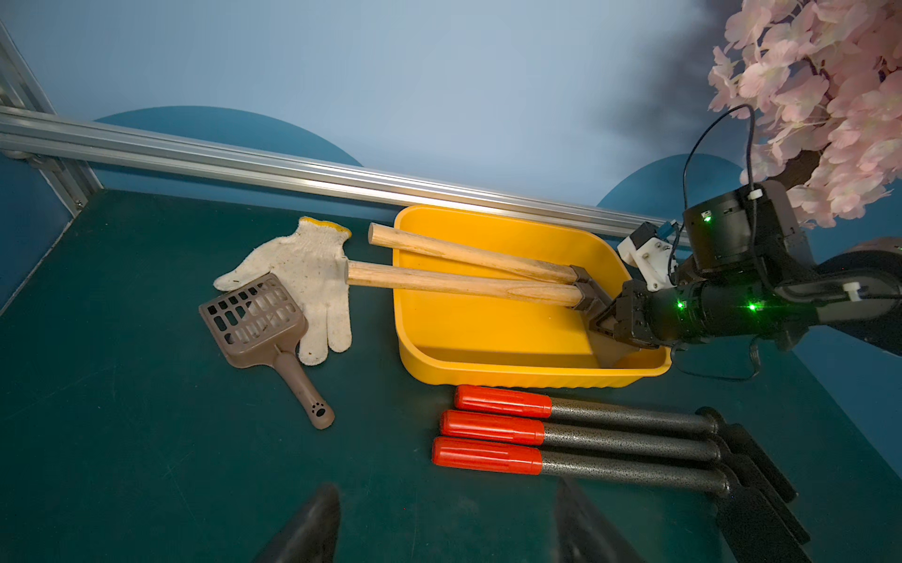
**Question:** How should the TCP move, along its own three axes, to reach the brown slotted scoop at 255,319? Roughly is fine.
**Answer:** left by 0.20m, down by 0.07m and forward by 0.23m

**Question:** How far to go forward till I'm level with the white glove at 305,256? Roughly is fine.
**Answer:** approx. 0.33m

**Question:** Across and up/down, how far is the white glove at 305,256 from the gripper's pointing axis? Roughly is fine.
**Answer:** left by 0.18m and down by 0.04m

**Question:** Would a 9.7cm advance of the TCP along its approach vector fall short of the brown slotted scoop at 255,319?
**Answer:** yes

